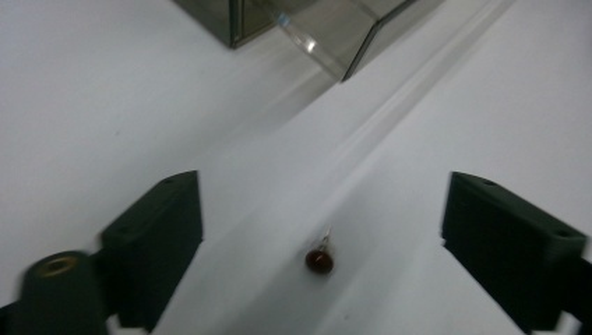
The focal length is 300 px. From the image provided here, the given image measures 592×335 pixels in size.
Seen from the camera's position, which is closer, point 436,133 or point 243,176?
point 243,176

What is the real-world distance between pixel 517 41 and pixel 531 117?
7.0cm

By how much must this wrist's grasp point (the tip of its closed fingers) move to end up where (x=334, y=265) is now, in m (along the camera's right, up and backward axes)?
(0.007, -0.036, -0.020)

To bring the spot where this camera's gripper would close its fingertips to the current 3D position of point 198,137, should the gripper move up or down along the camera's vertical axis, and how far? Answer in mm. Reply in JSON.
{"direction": "up", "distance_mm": 22}

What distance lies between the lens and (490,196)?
0.077 m

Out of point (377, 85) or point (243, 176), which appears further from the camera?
point (377, 85)

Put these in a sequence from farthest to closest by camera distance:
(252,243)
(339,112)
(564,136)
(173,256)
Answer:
(564,136) > (339,112) > (252,243) > (173,256)

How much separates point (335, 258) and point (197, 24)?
0.149 meters

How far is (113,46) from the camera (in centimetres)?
15.9

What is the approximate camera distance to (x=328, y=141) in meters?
0.159

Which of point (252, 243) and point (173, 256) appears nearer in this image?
point (173, 256)

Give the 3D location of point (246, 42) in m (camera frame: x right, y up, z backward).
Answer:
(-0.029, 0.072, -0.173)

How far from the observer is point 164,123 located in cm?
14.7

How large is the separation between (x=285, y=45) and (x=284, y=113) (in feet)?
0.158

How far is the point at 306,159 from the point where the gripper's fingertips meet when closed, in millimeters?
41

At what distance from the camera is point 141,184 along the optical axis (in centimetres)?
13.3

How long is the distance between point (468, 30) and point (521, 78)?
5.0cm

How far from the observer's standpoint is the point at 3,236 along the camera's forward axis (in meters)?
0.117

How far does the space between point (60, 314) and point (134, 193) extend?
9.2 centimetres

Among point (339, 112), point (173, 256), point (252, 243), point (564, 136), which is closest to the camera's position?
point (173, 256)

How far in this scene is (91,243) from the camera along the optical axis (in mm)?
121

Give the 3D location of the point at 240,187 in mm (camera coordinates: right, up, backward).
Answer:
(-26, -9, -141)

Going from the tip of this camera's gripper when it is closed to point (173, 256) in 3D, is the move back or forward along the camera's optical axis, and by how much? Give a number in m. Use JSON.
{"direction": "back", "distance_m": 0.039}

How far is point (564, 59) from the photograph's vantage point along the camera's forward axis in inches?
8.70

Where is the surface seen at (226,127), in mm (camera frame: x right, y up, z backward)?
(-35, 20, -152)

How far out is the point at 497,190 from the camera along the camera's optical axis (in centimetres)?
7.9

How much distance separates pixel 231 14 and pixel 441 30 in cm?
15.2
